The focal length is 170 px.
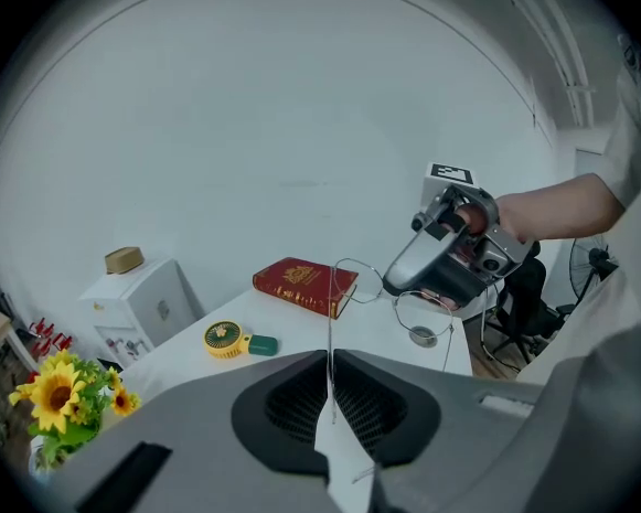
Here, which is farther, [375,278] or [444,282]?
[375,278]

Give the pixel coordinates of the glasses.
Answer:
[334, 310]

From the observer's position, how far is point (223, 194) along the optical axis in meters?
0.525

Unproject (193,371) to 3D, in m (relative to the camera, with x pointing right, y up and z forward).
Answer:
(-0.247, -0.214, 0.237)

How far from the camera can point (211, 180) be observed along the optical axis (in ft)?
1.636

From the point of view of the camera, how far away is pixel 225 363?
26.4 cm

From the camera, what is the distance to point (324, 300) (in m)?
0.390

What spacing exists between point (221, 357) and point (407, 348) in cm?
37.6

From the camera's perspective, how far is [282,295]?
0.434m

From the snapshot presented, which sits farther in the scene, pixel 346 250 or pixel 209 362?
pixel 346 250

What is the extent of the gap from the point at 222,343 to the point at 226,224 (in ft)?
1.432

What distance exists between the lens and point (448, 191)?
145 millimetres

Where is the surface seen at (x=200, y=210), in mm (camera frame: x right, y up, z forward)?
(-430, 168, 525)

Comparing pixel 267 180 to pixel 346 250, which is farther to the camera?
pixel 346 250

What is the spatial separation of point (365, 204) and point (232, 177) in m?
0.499

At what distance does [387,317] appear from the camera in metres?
0.389

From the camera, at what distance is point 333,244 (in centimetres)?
67.3

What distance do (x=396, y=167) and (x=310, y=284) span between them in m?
0.572
